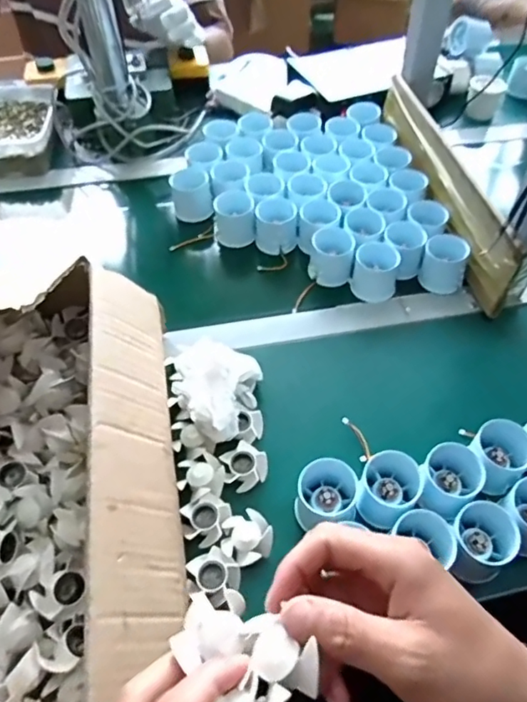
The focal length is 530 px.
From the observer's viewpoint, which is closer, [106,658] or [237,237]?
[106,658]

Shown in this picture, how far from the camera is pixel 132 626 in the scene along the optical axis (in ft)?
1.163

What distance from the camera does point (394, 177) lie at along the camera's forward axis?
719 millimetres

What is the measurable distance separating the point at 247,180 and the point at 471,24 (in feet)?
1.864

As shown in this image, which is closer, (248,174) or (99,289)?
(99,289)

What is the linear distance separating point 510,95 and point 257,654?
107.4cm

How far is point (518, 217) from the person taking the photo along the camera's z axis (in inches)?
21.33

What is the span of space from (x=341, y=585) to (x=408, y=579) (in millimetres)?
55

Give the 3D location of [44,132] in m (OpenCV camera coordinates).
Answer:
(-0.318, -0.320, 0.796)

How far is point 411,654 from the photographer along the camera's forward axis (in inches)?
9.61

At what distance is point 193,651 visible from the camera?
0.884ft

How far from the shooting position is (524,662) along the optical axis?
0.261m

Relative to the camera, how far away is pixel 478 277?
625 millimetres

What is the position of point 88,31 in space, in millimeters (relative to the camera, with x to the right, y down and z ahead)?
(-236, -436, 733)

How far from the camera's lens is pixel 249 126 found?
80.0 centimetres

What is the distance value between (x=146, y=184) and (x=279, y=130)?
0.253 meters

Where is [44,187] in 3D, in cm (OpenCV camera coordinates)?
(-33.7, -25.4, 84.6)

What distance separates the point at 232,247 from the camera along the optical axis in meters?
0.732

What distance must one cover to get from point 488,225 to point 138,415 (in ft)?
1.440

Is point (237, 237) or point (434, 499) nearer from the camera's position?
point (434, 499)

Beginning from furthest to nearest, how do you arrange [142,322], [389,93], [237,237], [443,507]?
[389,93], [237,237], [142,322], [443,507]

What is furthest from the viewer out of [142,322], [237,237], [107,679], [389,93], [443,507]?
[389,93]

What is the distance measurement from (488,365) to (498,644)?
415mm
